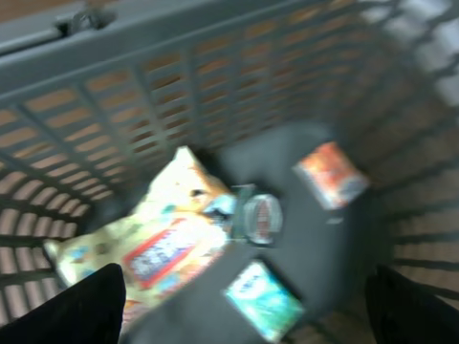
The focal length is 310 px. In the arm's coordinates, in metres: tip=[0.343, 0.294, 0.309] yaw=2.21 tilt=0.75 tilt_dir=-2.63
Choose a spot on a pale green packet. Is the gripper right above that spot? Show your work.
Pale green packet: pixel (272, 309)
Going straight down, the gripper lands at: (213, 267)
Gap right in the image ≈ 0.064 m
Gap up in the image ≈ -0.043 m
Image right, in the arm's axes = (cos(yaw), sin(yaw)) = (cos(2.21), sin(2.21)) = (-0.597, 0.803)
Image up, in the arm's axes = (-sin(yaw), cos(yaw)) = (-0.803, -0.597)
Move = gap right * image right + gap up * image up = 0.064 * (-0.597, 0.803) + (-0.043) * (-0.803, -0.597) = (-0.004, 0.077) m
New position = tip + move = (0.343, 0.294) + (-0.004, 0.077) = (0.339, 0.371) m
Length of the move = sqrt((-0.004)^2 + 0.077^2) = 0.077 m
Lined up (within 0.02 m)? 0.077 >= 0.02, so no
